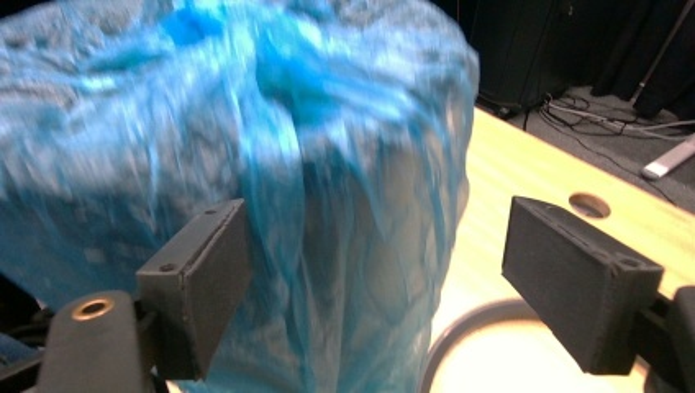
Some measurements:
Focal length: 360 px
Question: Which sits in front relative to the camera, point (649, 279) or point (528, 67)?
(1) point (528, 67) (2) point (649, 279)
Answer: (2)

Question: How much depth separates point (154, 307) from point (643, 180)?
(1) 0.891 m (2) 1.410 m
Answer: (2)

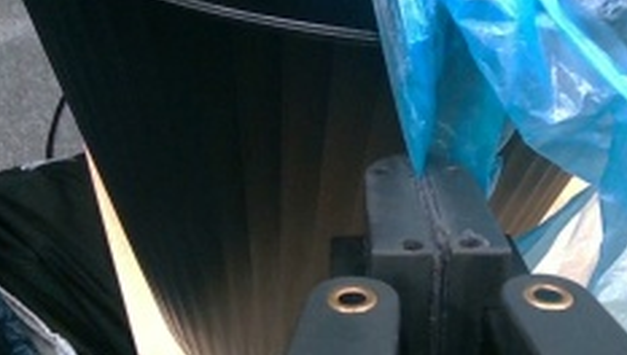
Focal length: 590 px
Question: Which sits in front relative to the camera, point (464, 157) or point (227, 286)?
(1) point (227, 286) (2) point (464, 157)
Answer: (2)

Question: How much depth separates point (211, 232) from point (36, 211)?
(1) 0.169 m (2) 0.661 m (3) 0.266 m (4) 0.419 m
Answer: (3)

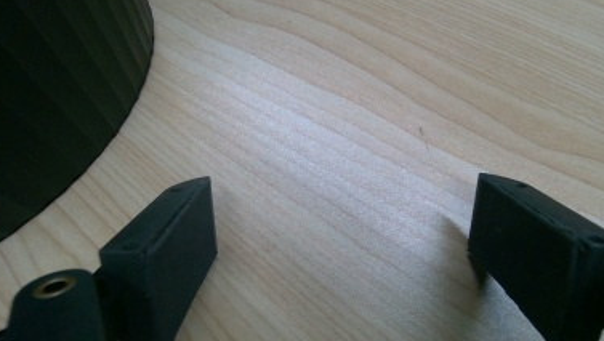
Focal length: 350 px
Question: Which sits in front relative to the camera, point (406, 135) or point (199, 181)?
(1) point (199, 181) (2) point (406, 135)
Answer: (1)

